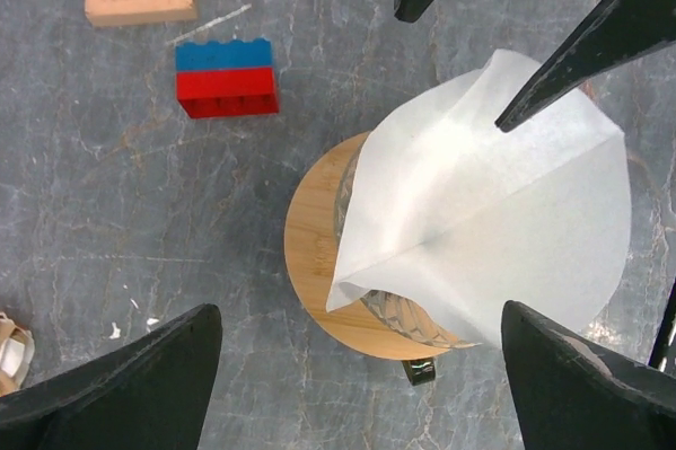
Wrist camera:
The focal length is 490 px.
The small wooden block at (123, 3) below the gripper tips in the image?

no

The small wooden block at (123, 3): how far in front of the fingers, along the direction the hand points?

27.5 centimeters

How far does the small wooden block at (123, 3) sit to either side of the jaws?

16.7 centimeters left

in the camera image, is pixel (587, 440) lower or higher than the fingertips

lower

